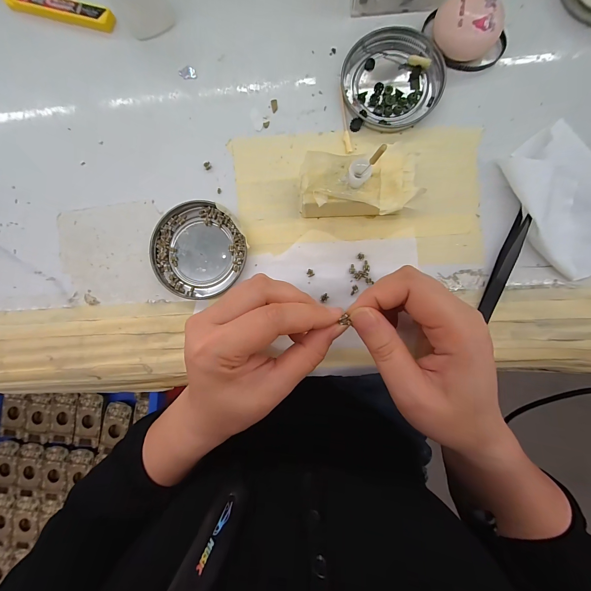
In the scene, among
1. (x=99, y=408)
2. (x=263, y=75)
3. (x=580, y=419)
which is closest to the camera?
(x=263, y=75)

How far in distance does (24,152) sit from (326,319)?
30.7cm

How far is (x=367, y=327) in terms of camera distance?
157 millimetres

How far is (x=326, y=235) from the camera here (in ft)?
0.744

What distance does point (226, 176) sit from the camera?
0.234 meters

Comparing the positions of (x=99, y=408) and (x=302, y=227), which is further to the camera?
(x=99, y=408)

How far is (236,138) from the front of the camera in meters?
0.234

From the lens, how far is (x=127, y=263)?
24.1 cm

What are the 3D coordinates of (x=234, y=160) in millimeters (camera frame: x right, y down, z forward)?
(-52, -116, 234)

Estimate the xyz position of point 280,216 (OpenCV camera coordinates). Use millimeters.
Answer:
(-13, -67, 230)

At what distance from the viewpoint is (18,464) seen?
53.4 centimetres

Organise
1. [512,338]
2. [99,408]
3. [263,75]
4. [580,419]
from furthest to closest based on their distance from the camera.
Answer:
[580,419] > [99,408] > [263,75] > [512,338]

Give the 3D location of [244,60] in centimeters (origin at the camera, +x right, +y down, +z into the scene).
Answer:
(-4.4, -20.4, 23.7)

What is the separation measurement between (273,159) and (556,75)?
0.233 meters

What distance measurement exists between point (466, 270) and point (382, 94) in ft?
0.518

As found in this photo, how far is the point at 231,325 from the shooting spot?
0.485 ft

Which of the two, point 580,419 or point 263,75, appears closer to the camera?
point 263,75

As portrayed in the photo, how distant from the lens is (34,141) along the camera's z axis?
242mm

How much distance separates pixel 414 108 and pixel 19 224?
0.359 m

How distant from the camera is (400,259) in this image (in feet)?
0.722

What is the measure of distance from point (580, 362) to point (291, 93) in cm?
31.9

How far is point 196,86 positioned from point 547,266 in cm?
32.4

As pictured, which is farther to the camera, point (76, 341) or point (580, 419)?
point (580, 419)
